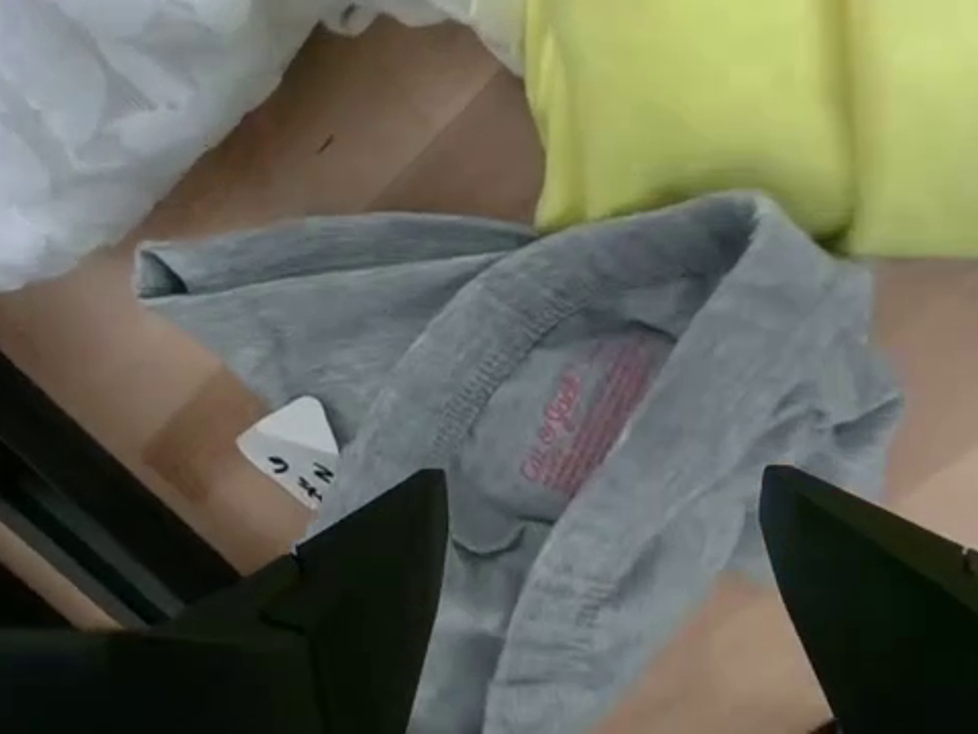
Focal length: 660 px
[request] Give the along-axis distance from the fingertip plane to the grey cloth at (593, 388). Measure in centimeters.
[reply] 3.7
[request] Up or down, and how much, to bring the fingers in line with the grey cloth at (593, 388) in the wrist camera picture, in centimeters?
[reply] 0.3 up
